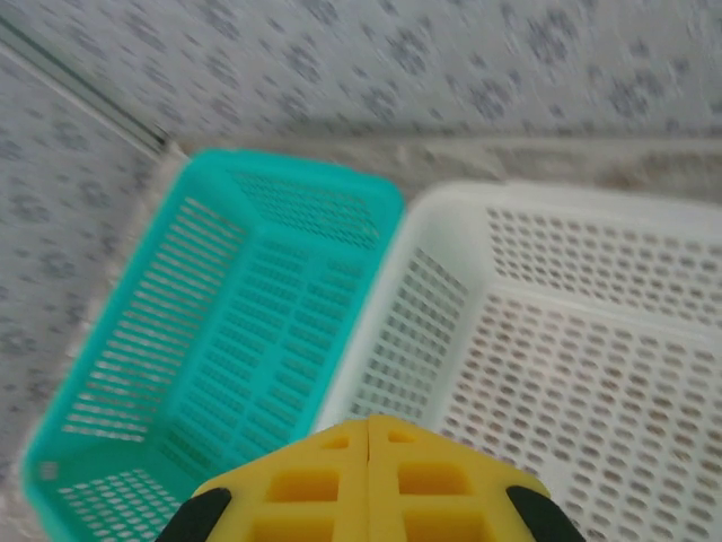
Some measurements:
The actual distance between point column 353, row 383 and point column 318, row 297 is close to 16.6 centimeters.
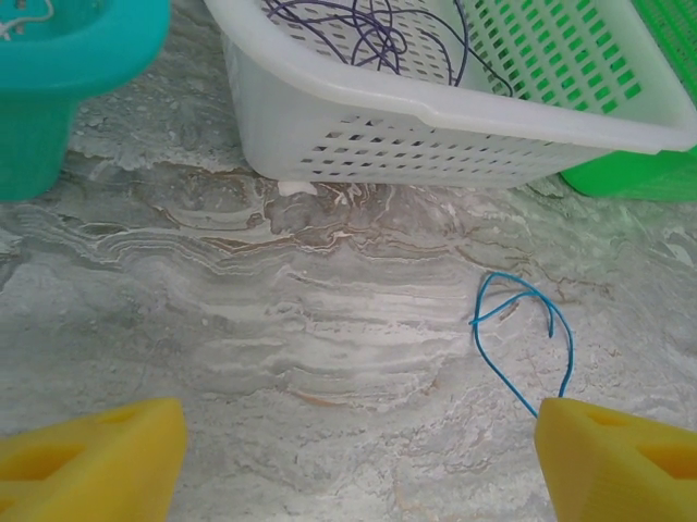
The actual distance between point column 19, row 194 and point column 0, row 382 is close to 6.7 centimeters.
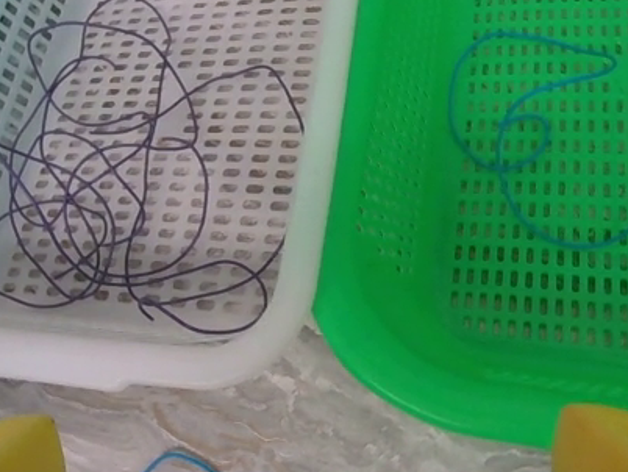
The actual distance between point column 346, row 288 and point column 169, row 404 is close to 14.7 centimeters.
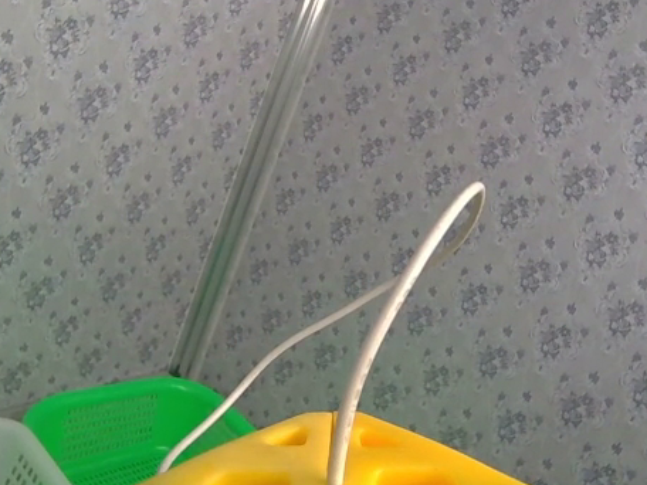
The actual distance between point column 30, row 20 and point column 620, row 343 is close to 76.0 centimeters.
